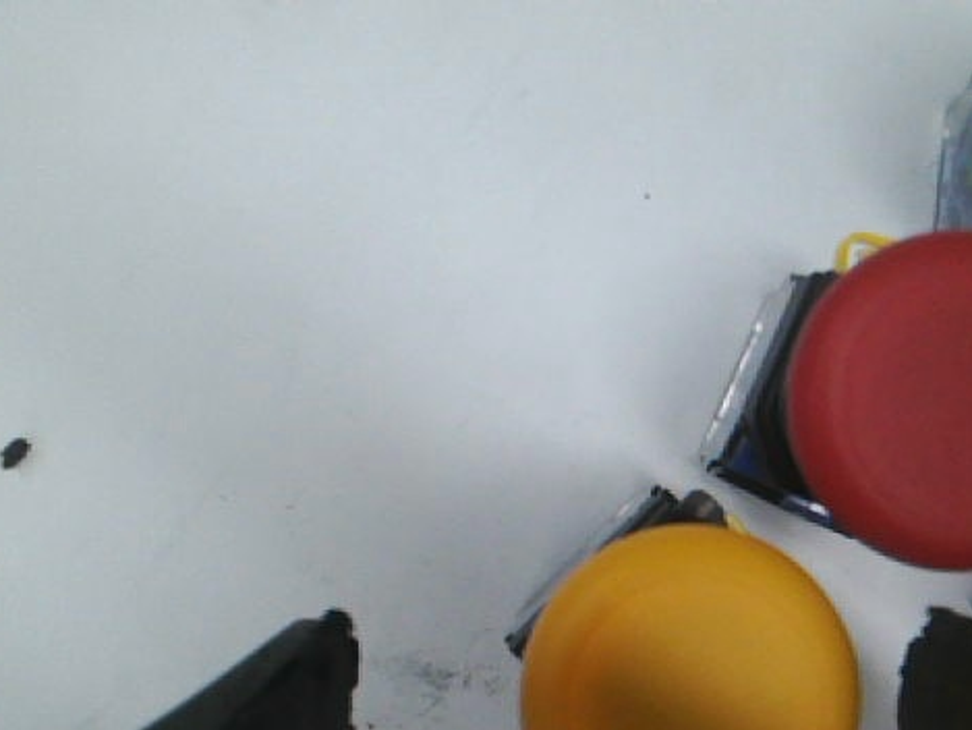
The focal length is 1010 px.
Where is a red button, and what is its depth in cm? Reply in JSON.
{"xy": [954, 378], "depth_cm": 11.4}
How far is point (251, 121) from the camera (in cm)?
18.2
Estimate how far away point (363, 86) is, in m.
0.184
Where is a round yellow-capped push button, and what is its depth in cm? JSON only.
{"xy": [691, 679], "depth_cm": 11.1}
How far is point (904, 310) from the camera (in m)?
0.114
